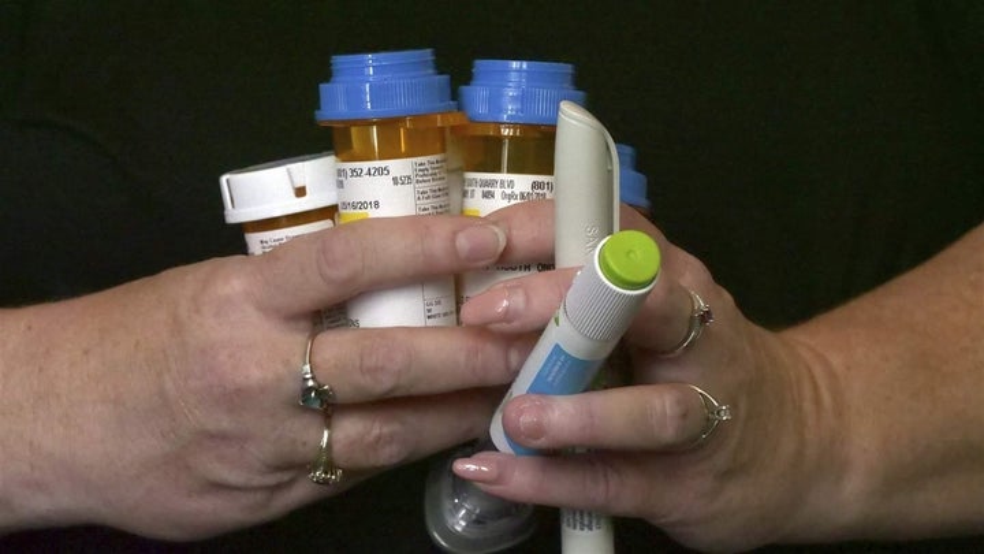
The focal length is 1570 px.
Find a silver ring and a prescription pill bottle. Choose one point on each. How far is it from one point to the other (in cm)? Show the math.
Silver ring: at (313, 386), depth ≈ 44.9 cm
Prescription pill bottle: at (391, 164), depth ≈ 43.8 cm
Difference in the image plane ≈ 6.7 cm
Depth difference = 44.9 - 43.8 = 1.1 cm
Total distance = √(difference in the image plane² + depth difference²) = √(6.7² + 1.1²) = 6.8 cm
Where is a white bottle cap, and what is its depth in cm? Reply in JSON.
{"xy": [279, 188], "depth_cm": 46.2}
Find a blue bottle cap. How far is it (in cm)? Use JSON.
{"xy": [384, 86], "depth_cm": 44.1}
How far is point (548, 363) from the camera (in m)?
0.422
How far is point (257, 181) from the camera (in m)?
0.460
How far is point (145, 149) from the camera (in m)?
0.583
